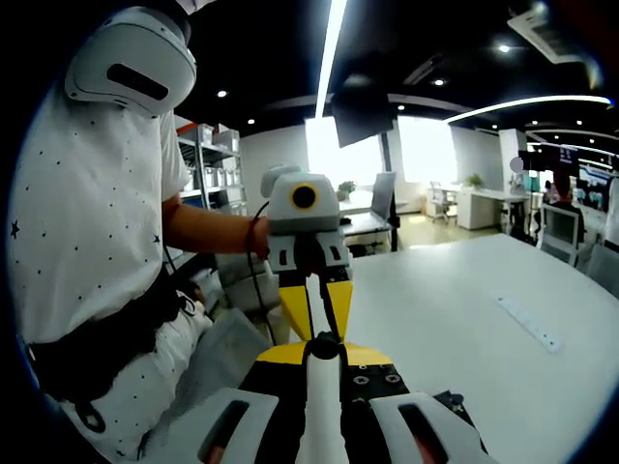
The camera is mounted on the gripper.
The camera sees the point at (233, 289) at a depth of 145.0 cm.
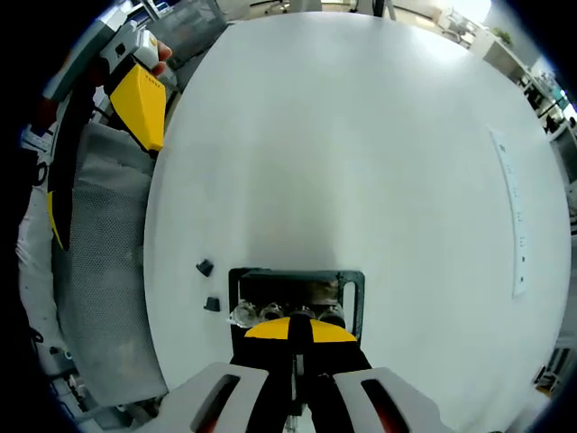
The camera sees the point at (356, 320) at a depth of 17.1 cm.
